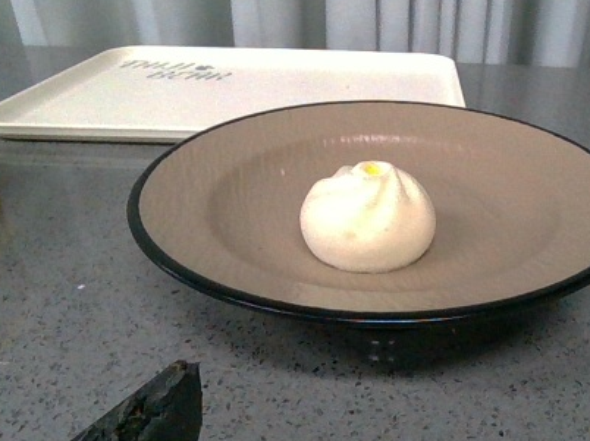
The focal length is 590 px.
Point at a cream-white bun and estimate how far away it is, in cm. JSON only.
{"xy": [369, 216], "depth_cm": 23.1}
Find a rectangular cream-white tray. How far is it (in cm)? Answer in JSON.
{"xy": [131, 94], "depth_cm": 54.5}
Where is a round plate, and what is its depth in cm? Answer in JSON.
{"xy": [539, 216], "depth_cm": 27.5}
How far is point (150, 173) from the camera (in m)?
0.264
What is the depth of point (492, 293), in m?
0.193
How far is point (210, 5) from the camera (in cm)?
71.2
